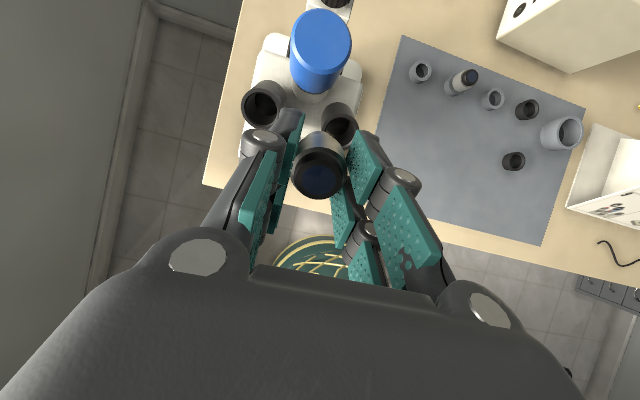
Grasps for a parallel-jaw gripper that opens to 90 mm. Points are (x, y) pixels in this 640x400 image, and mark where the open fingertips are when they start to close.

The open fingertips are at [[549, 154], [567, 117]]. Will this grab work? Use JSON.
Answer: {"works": true}

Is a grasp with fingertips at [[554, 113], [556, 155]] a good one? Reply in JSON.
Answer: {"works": true}

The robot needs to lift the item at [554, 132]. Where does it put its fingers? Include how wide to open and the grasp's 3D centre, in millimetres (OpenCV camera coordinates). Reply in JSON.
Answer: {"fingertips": [[556, 113], [557, 155]], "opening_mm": 87, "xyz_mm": [493, -136, 486]}

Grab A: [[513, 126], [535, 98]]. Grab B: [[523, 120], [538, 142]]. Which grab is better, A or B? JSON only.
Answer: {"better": "A", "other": "finger_hits_object"}

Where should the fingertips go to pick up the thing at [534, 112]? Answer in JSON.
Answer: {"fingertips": [[521, 96], [525, 125]]}

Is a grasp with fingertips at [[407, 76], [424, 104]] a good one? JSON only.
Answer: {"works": false, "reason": "finger_hits_object"}

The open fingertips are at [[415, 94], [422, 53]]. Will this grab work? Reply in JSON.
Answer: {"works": true}

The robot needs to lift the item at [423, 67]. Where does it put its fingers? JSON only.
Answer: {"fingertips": [[409, 59], [426, 88]]}

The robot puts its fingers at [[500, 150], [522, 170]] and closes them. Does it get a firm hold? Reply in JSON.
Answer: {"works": true}

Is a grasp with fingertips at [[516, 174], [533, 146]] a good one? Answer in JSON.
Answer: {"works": false, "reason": "slips"}

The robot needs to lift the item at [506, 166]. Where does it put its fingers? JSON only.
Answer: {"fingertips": [[510, 146], [510, 175]]}

